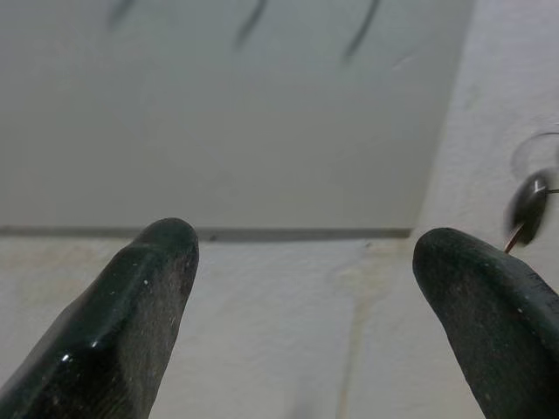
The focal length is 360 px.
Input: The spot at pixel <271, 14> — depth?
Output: The spot at pixel <271, 14> has a depth from the camera of 17.4 cm.
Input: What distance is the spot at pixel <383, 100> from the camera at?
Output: From the lens, the spot at pixel <383, 100> is about 20.4 cm away.
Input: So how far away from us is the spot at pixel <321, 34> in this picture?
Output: The distance from the camera to the spot at pixel <321, 34> is 18.2 cm.
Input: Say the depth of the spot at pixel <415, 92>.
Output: The distance between the camera and the spot at pixel <415, 92> comes out to 20.7 cm.
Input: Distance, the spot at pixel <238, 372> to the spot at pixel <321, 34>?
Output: In the real scene, the spot at pixel <238, 372> and the spot at pixel <321, 34> are separated by 22.9 cm, point to point.
